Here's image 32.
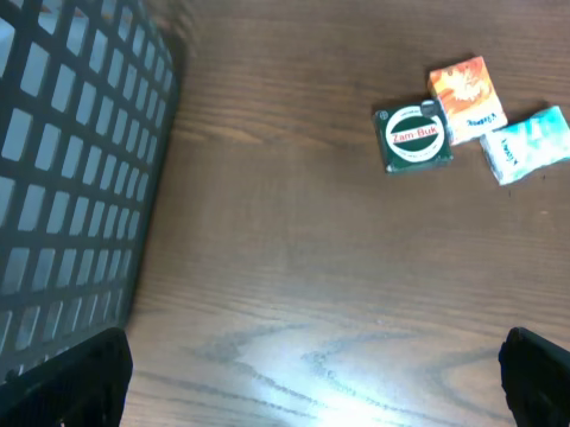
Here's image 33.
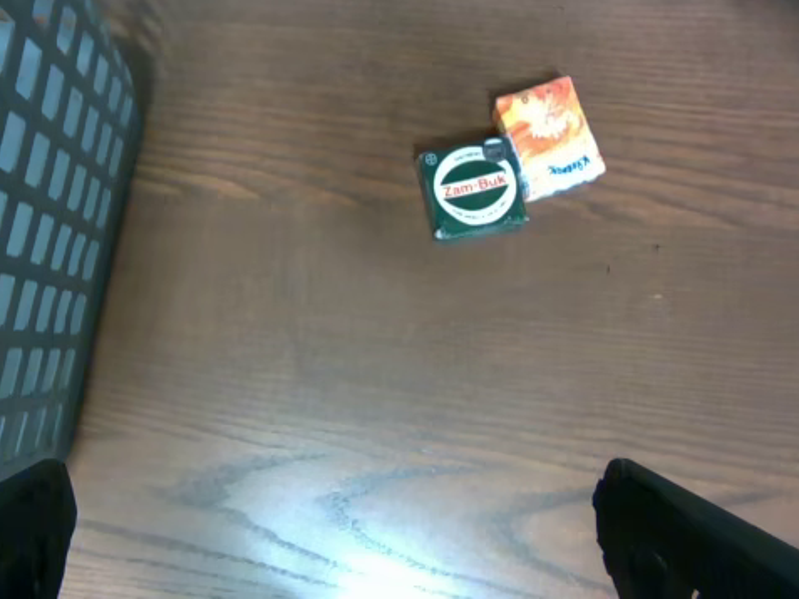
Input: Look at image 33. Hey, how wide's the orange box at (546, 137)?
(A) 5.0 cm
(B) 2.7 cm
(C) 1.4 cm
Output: (A)
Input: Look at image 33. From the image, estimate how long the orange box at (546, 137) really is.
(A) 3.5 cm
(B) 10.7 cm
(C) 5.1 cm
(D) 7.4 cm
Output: (D)
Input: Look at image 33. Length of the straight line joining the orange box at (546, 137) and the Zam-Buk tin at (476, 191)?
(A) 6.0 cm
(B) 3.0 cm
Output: (A)
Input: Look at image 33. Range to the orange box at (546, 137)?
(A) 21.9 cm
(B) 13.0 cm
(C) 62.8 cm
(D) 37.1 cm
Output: (D)
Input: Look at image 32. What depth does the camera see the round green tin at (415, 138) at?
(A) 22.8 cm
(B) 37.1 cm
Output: (B)
